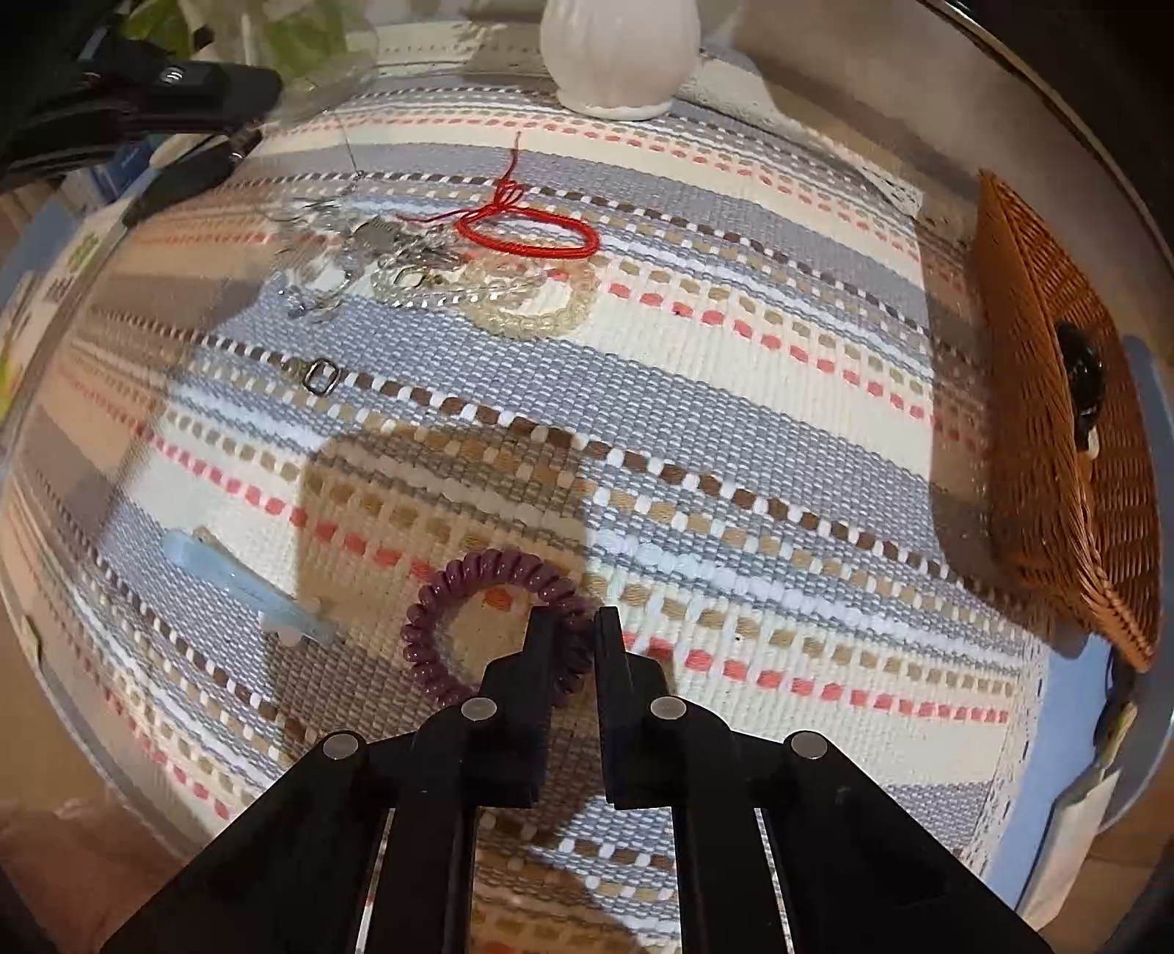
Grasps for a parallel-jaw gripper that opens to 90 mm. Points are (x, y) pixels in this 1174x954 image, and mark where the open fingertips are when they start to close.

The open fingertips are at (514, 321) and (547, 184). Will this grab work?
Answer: Yes

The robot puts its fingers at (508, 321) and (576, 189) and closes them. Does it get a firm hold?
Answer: Yes

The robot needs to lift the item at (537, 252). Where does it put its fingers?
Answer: [[502, 299], [535, 194]]

